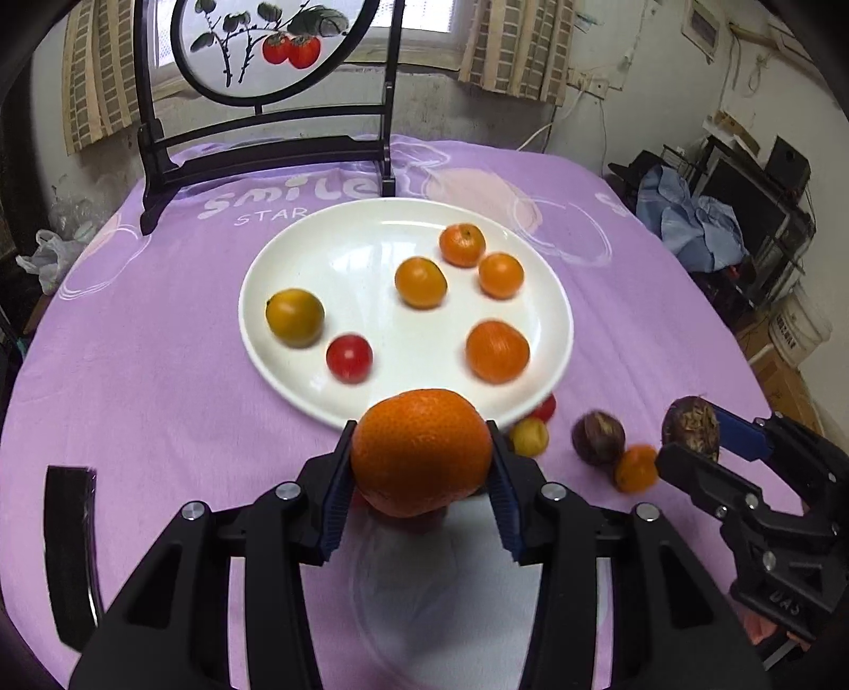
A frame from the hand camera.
**Question:** How many meters is the dark framed screen from the camera along each axis? The axes are x forward, y right, z down; give signed x, y, z.
**Answer:** (0.280, -0.191, -0.315)

**Question:** in camera coordinates (x forward, y right, z down), what is the position of the brown chestnut? use meters.
**Answer:** (0.192, 0.120, 0.060)

